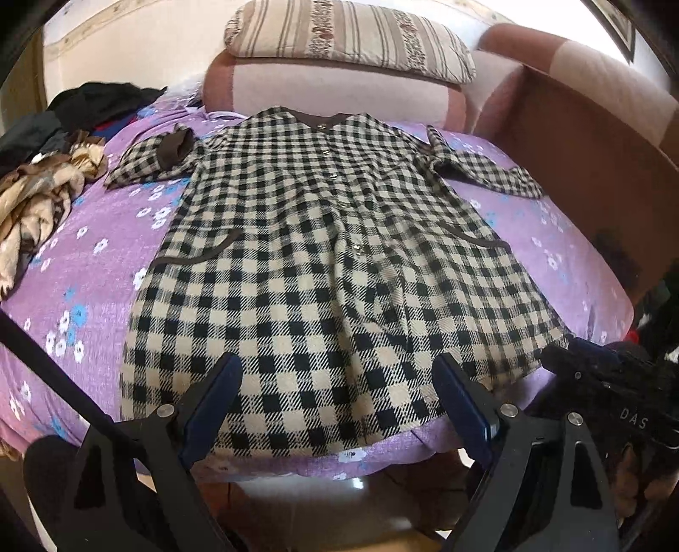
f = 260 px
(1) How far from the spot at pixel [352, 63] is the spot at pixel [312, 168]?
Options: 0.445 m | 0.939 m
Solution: 0.445 m
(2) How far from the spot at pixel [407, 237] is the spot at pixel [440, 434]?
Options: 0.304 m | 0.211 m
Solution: 0.211 m
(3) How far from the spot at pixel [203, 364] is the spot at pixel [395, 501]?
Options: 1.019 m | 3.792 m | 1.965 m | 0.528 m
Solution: 0.528 m
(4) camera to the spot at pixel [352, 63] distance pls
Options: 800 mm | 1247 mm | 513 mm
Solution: 513 mm
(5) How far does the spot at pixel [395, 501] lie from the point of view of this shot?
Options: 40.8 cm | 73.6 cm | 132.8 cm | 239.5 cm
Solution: 40.8 cm
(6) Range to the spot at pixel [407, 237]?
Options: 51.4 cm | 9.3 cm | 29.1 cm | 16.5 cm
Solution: 29.1 cm
